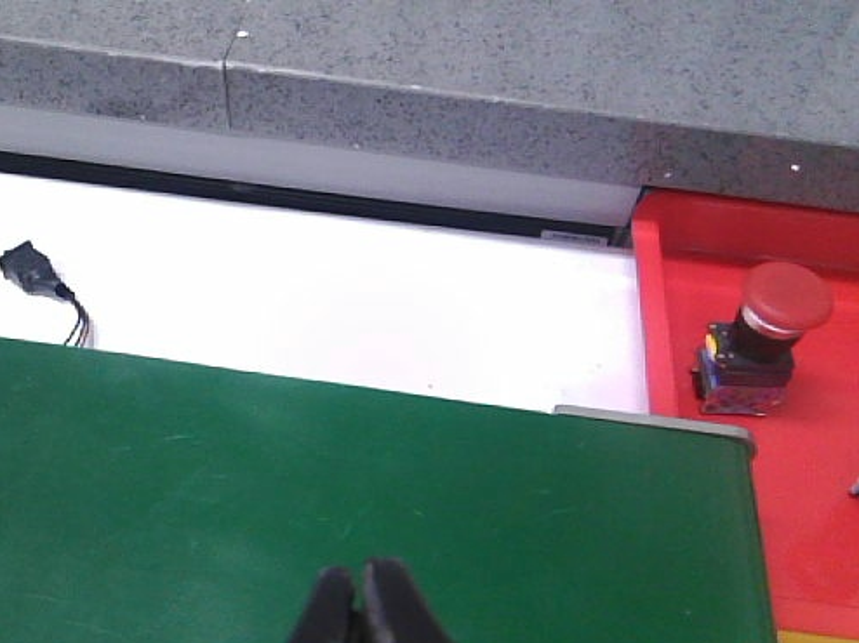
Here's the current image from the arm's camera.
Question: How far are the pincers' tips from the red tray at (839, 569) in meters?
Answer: 0.324 metres in a straight line.

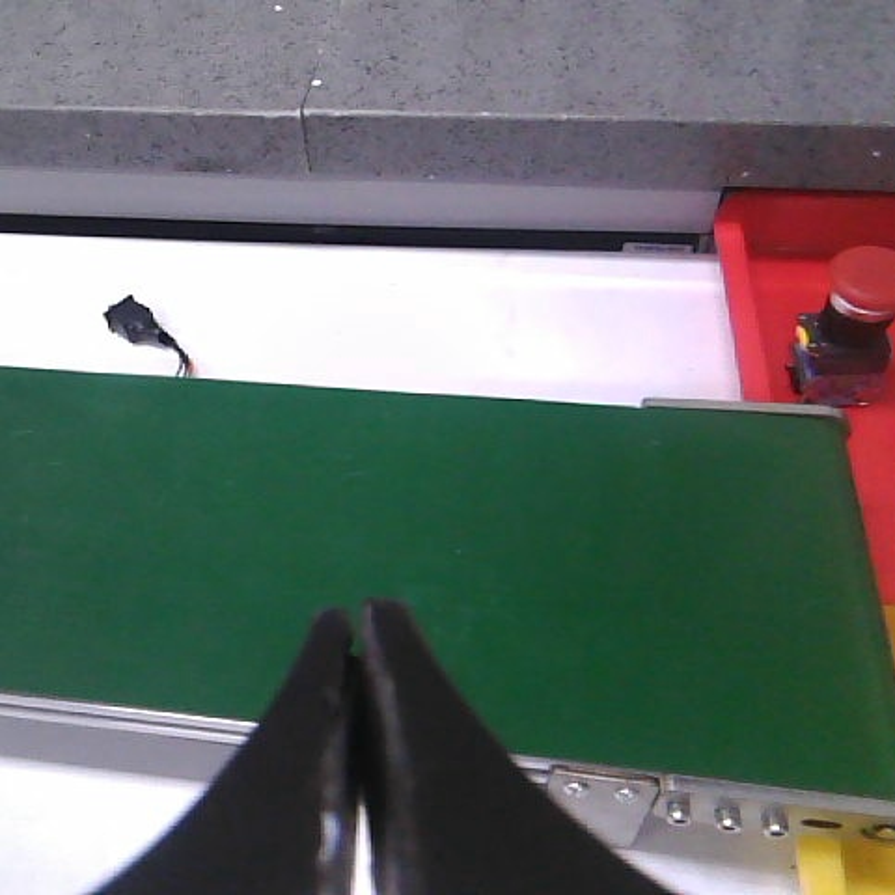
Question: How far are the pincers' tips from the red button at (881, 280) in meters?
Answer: 0.359 metres in a straight line.

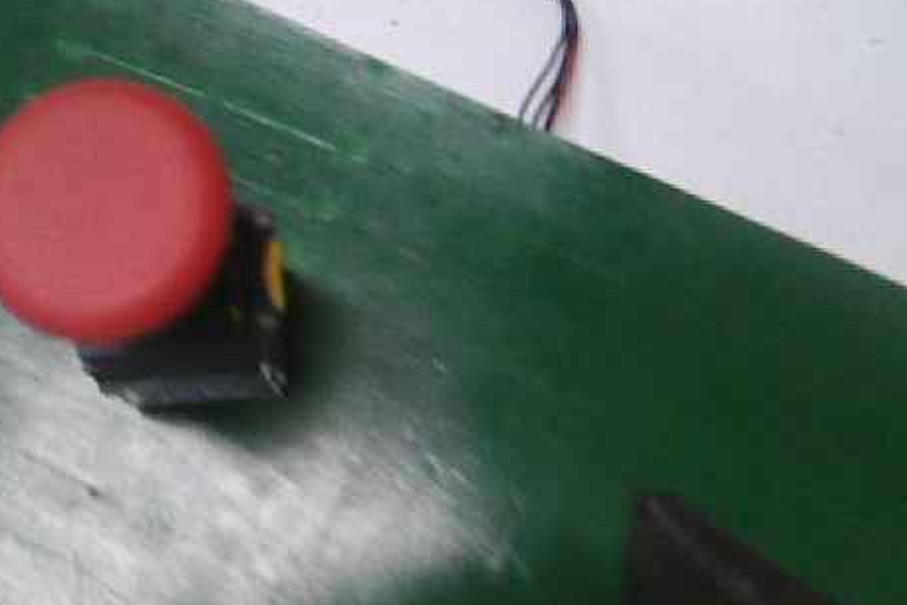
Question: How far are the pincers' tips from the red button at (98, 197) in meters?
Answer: 0.060 metres in a straight line.

